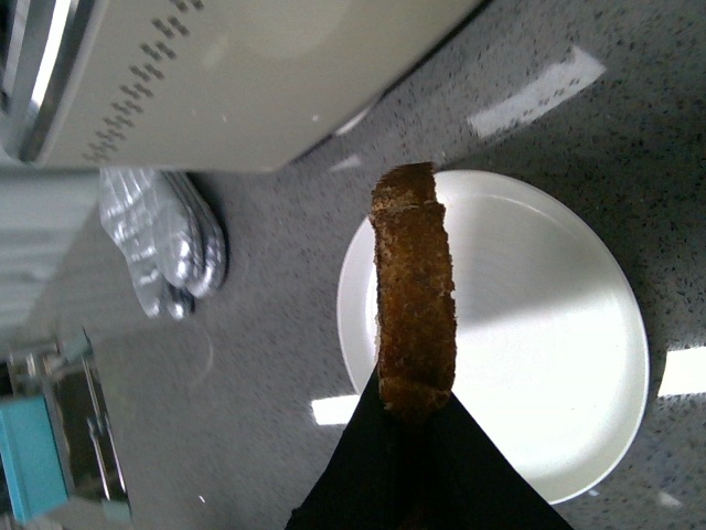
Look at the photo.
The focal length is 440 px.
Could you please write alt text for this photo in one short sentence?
A black gripper holds a brown, bread-like piece over a white plate on a speckled grey counter.
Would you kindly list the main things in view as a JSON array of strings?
["white plate", "brown bread-like piece", "black gripper", "speckled grey countertop", "beige appliance with vent slots", "silver quilted mitt-like item", "turquoise object"]
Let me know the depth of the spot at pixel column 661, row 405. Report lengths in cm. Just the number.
19.4
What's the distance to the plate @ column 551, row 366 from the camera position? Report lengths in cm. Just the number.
22.4
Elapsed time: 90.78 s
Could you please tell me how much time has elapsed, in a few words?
90.78 seconds
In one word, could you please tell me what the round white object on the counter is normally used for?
Serving
